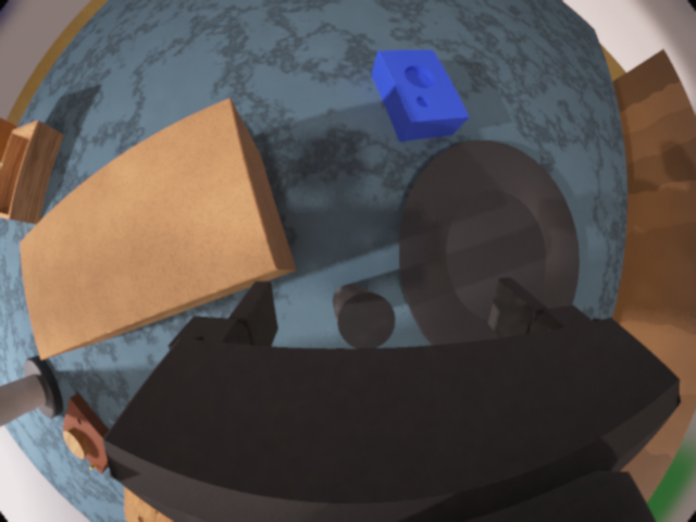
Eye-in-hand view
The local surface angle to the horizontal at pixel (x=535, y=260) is 0°.
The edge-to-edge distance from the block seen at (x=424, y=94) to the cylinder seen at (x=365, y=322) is 0.131m.
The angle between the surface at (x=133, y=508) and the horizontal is 0°.
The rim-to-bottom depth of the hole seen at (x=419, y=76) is 0.007m.
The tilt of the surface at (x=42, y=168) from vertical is 0°.
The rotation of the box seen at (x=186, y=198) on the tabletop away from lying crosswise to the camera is 20°.
